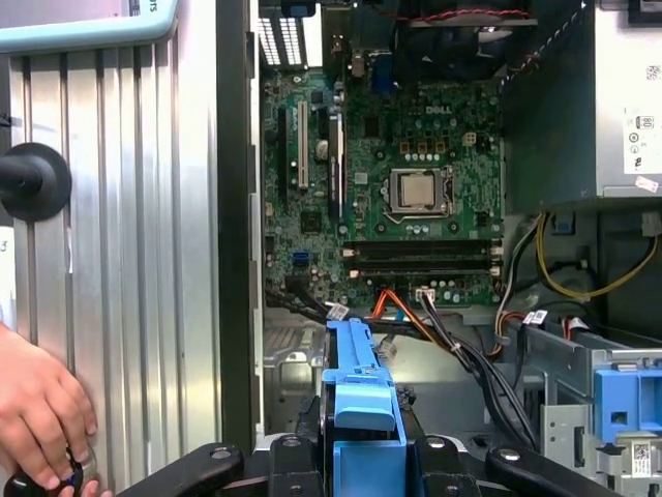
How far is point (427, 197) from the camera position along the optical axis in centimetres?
41.5

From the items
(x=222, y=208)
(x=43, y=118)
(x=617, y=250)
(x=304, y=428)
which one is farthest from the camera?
(x=43, y=118)

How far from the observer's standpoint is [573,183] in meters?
0.31

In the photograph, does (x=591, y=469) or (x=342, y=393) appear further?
(x=591, y=469)

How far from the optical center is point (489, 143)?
1.367 ft

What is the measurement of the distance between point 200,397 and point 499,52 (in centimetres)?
43.4

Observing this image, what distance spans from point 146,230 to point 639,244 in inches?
19.05

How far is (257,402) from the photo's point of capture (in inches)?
10.60

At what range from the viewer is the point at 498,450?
0.11 meters

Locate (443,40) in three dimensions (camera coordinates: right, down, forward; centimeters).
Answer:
(8.4, -15.8, 30.3)

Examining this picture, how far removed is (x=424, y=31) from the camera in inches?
11.47

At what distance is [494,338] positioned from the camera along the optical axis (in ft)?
1.32

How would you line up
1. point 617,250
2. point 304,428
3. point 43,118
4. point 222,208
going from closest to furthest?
point 304,428 < point 222,208 < point 617,250 < point 43,118

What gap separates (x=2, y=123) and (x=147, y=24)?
19.9 cm

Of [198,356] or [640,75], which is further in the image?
[198,356]

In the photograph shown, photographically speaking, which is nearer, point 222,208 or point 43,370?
point 222,208

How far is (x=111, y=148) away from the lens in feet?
1.43

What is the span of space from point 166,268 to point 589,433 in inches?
15.84

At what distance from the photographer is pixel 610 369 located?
27.7 centimetres

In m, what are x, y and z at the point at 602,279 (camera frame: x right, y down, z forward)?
(0.283, 0.027, 0.422)

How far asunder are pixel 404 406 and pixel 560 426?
0.642ft

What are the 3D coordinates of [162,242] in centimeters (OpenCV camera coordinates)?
(-18.0, -1.1, 43.7)

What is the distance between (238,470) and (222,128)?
21.5 cm
